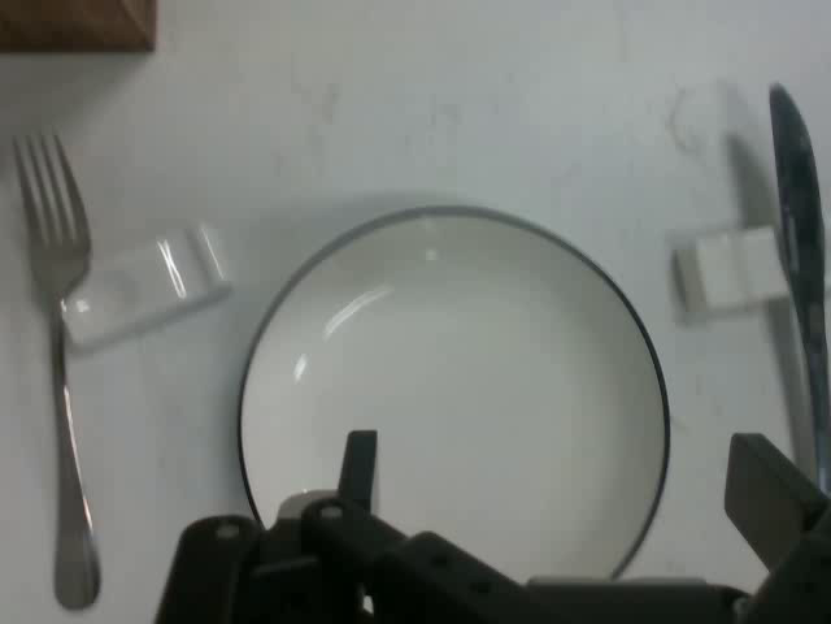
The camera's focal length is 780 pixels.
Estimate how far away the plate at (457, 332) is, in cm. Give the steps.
True size: about 19.8 cm
Edge pixels: (256, 340), (668, 431)
Apparent size = sqrt((668 - 256)^2 + (431 - 340)^2) = 422 px
Depth = focal length * true size / apparent size = 780 * 19.8 / 422 = 36.6 cm
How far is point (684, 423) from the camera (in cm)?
39.4
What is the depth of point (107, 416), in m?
0.374
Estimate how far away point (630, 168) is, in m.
0.401
